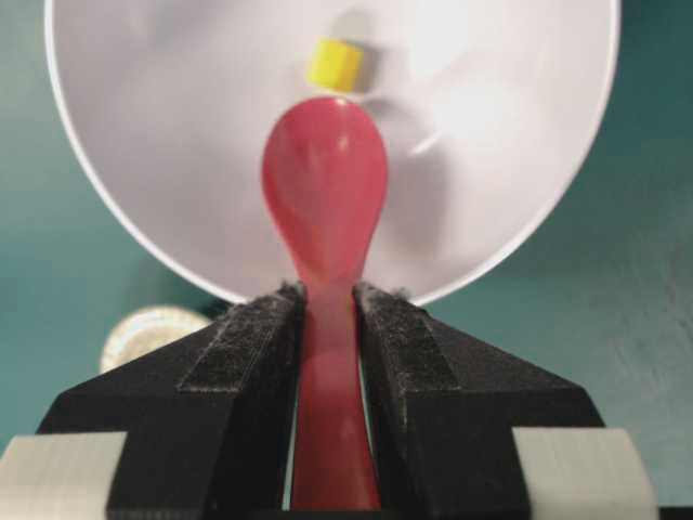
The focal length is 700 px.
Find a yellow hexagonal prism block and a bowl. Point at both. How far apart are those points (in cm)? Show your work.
Yellow hexagonal prism block: at (334, 64), depth ≈ 20.5 cm
Bowl: at (520, 216), depth ≈ 17.7 cm
Difference across the image ≈ 6.6 cm
Depth difference = 20.5 - 17.7 = 2.8 cm
Distance = √(difference across the image² + depth difference²) = √(6.6² + 2.8²) = 7.2 cm
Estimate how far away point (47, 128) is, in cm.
28.2
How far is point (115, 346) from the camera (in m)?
0.247
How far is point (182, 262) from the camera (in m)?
0.198
